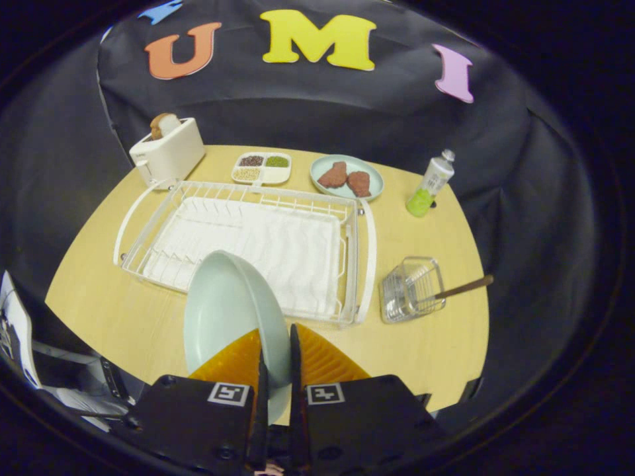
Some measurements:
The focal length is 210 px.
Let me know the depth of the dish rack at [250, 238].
approx. 40.1 cm
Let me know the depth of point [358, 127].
approx. 65.3 cm
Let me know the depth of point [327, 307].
approx. 33.4 cm
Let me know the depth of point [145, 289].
approx. 30.5 cm
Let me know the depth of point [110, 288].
approx. 28.1 cm
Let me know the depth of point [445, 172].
approx. 39.8 cm
